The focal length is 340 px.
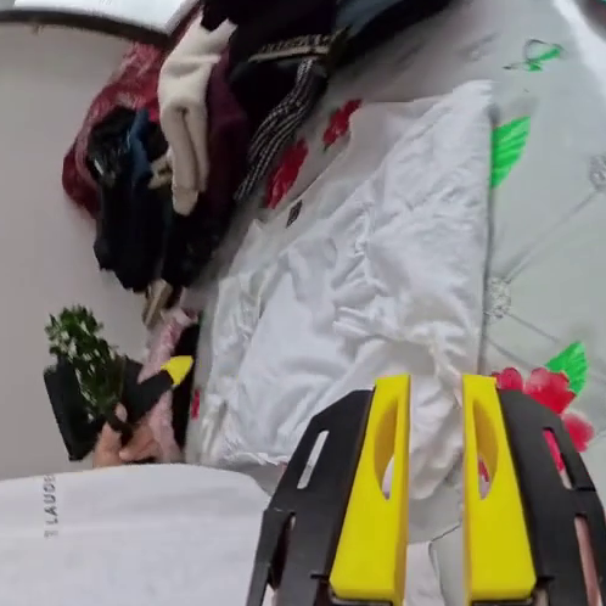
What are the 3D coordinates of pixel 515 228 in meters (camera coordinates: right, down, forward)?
(0.117, -0.049, 0.172)

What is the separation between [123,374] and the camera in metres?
1.024

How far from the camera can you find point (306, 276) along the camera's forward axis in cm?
34.1

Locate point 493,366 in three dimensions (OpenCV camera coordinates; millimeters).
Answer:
(101, 32, 161)

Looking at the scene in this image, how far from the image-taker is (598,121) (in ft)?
0.461

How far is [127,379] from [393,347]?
1.035 m

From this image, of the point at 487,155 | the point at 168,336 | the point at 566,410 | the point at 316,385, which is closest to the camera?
the point at 566,410

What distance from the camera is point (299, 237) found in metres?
0.363

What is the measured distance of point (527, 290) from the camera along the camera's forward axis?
15.6 centimetres

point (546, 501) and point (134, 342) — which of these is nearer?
point (546, 501)

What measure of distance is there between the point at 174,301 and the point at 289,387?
0.952 meters

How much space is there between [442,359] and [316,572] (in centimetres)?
13.4

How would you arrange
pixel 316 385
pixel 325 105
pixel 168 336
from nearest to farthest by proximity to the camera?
pixel 316 385 → pixel 325 105 → pixel 168 336

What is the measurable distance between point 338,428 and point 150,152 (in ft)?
2.291

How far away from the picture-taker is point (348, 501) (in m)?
0.067

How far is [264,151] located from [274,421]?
466 millimetres

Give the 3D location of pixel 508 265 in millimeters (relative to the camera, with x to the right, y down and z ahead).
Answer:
(112, -26, 170)

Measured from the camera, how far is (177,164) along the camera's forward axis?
573 millimetres

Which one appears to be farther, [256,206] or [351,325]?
[256,206]

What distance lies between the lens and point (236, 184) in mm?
626

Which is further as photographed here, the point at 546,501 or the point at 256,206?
the point at 256,206

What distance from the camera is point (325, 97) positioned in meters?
0.490

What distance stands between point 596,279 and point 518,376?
6.5 cm
